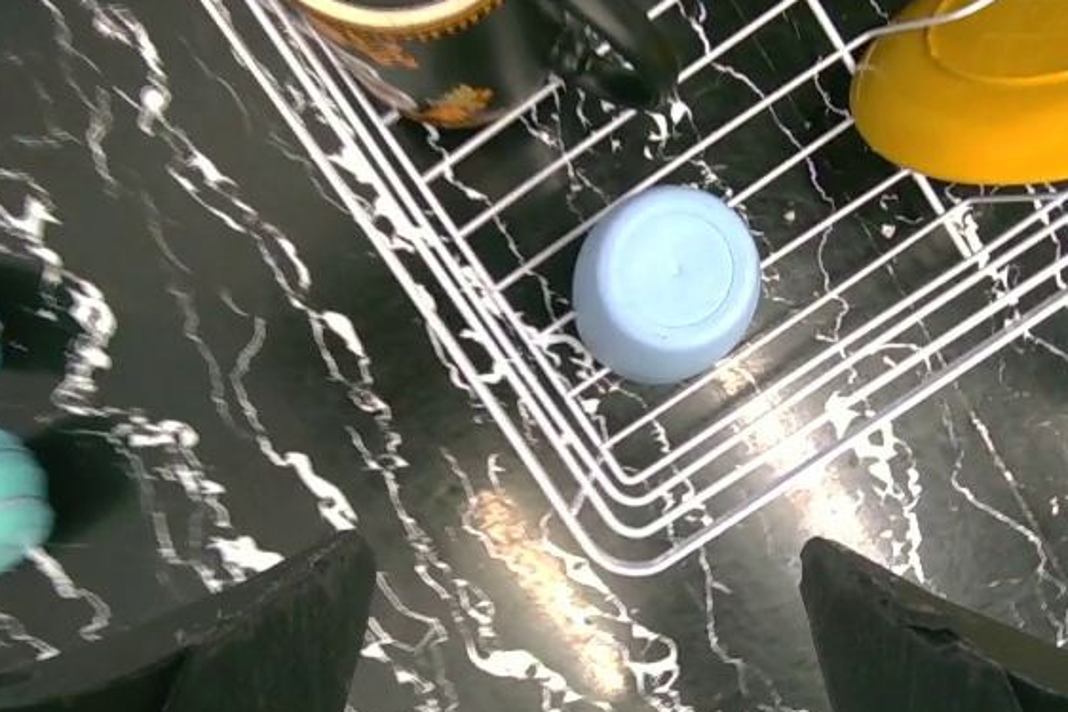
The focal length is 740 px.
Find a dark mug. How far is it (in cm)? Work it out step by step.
Position in the image: (451, 59)
Endpoints: (343, 60), (677, 60)
Span in the image = 677 - 343 = 334 px
True span ≈ 12.1 cm
Depth = focal length · true span / span in the image = 740 · 12.1 / 334 = 26.8 cm
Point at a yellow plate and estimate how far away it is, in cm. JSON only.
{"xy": [1042, 88], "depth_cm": 25.7}
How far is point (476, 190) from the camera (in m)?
0.359
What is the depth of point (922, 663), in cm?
9.7
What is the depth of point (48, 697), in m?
0.065
